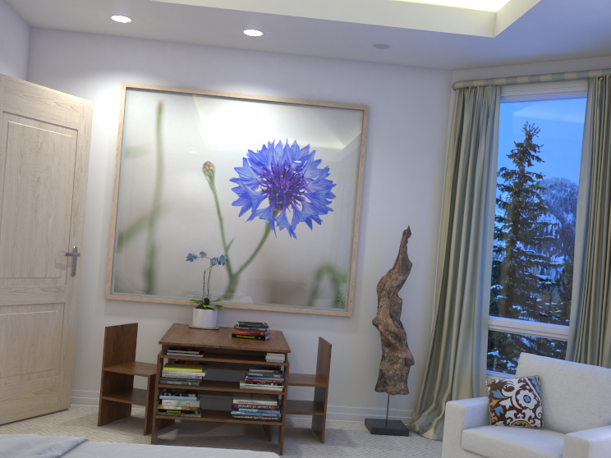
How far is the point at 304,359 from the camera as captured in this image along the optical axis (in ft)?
16.4

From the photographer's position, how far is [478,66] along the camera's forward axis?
496cm

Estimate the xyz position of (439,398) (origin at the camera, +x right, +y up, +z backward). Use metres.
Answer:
(0.92, -1.16, -4.94)

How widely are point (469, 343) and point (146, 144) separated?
8.38ft

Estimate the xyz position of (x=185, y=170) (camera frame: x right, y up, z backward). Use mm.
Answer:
(-816, 397, -4948)

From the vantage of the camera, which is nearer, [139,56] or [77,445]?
[77,445]

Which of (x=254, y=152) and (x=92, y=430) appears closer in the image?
(x=92, y=430)

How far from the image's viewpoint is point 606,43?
4.25 metres

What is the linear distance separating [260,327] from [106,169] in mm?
1540

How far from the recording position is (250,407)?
161 inches

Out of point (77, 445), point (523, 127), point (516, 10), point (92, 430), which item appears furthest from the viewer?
point (523, 127)

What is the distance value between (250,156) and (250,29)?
0.87m

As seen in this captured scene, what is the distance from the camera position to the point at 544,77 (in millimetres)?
4642

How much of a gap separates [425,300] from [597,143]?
60.1 inches

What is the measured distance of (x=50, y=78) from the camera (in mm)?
4892

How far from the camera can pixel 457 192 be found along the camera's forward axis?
494 cm

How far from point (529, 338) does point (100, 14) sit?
11.0ft

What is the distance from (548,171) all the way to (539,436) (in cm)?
189

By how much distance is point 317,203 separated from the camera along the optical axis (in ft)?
16.5

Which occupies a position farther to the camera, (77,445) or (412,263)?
(412,263)

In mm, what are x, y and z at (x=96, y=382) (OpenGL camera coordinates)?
(-1416, -1038, -4885)

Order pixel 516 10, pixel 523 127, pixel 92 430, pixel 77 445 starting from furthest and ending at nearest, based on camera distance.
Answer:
1. pixel 523 127
2. pixel 92 430
3. pixel 516 10
4. pixel 77 445

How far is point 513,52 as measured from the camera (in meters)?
4.58
